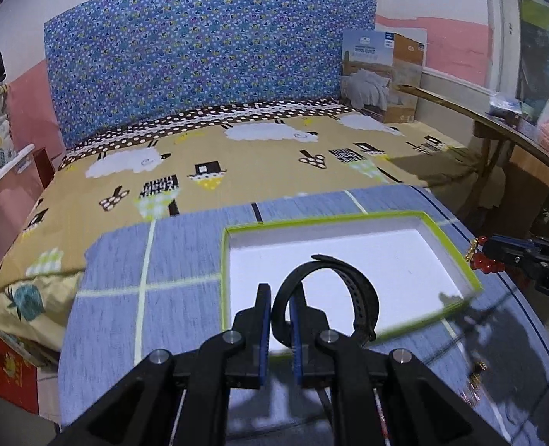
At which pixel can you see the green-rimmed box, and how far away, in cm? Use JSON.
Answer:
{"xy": [452, 261], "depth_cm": 24.0}

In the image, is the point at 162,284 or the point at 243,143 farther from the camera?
the point at 243,143

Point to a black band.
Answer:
(332, 295)

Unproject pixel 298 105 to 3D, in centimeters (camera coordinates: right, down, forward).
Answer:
(12.9, -65.8, 120.9)

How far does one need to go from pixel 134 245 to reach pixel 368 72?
1.32 metres

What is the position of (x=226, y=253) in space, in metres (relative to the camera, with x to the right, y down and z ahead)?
(-0.053, 0.033, 0.257)

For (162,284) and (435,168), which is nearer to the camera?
(162,284)

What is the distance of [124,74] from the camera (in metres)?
0.84

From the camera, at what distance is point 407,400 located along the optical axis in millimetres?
41

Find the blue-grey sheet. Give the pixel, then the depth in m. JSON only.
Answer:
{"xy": [127, 256], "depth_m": 0.273}

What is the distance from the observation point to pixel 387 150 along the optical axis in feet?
2.50

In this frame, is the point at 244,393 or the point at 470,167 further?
the point at 470,167

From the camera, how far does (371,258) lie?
273mm

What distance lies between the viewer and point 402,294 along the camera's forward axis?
9.01 inches

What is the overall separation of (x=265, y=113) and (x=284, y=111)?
99mm

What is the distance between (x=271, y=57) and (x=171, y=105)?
59.3 centimetres

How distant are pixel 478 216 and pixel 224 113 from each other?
131.5 cm

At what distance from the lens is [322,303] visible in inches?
8.92

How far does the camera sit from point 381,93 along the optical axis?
3.341 feet

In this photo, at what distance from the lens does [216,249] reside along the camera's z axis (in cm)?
28.7
